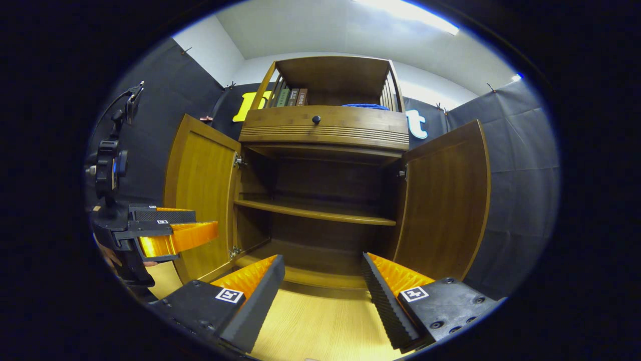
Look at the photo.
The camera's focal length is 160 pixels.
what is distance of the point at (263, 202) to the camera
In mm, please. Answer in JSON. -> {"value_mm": 556}
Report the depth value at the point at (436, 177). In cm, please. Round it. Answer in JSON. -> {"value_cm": 27}
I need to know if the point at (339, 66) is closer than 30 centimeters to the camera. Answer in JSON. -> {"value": false}
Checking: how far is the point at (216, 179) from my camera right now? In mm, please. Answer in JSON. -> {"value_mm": 395}
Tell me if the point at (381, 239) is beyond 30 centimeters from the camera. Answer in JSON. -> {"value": true}
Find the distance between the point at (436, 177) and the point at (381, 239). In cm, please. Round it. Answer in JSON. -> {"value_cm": 37}
